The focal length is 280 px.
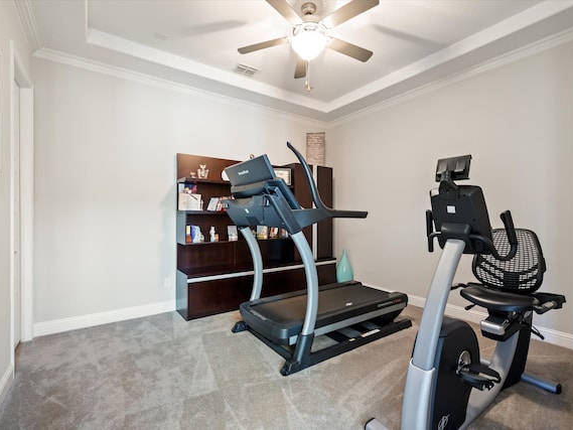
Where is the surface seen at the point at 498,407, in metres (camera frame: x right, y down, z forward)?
(1.29, 1.17, 1.73)

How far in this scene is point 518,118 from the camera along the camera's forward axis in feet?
9.25

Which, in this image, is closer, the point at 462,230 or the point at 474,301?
the point at 462,230

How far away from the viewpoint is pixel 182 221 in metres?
3.35

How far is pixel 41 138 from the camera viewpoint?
2767 mm

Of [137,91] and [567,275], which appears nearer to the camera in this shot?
[567,275]

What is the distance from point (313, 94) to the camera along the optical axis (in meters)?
4.19

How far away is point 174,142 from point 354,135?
269 cm

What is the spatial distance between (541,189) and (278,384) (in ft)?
9.50

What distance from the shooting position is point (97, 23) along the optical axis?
2599mm

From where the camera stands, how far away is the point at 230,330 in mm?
2827

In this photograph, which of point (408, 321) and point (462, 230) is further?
point (408, 321)

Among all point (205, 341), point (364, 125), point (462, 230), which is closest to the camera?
point (462, 230)

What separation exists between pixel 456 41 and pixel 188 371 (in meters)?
3.90

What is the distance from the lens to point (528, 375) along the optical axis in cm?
198

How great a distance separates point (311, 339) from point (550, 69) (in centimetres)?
323

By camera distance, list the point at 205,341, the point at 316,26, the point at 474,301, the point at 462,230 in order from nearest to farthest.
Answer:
1. the point at 462,230
2. the point at 474,301
3. the point at 316,26
4. the point at 205,341

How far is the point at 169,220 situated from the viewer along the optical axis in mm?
3460

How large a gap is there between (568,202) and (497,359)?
165 cm

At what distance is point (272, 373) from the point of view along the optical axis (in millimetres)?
2095

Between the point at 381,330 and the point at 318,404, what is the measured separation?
1.20m

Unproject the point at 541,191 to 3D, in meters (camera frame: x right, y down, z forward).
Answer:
(2.38, -0.22, 2.66)

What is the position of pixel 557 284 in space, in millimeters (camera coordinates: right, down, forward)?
(2429, 623, 2557)
